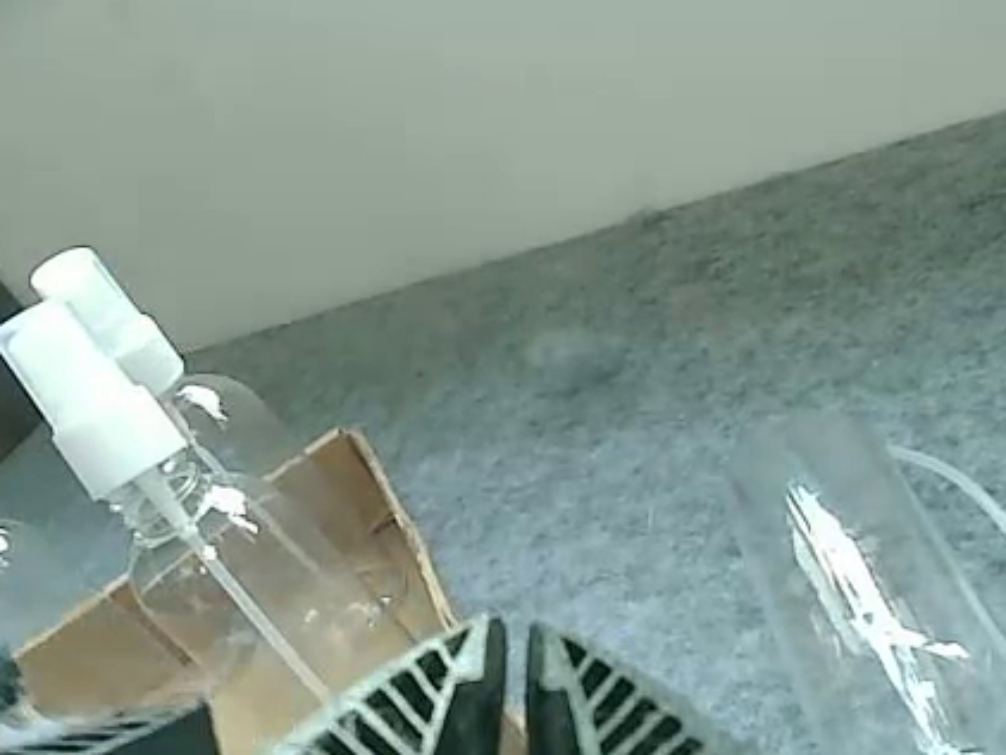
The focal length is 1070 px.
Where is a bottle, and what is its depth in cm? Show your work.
Pixel: (220, 415)
Edges: (57, 256), (398, 596)
Size in the image = √((398 - 57)² + (596 - 256)²) = 482 px
Physical size ≈ 14.4 cm
Depth = focal length × physical size / size in the image = 1070 × 14.4 / 482 = 32.0 cm
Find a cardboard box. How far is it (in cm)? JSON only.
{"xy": [106, 653], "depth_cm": 36.7}
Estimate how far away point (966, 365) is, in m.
0.302
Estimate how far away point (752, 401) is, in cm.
33.9
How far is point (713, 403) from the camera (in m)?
0.348
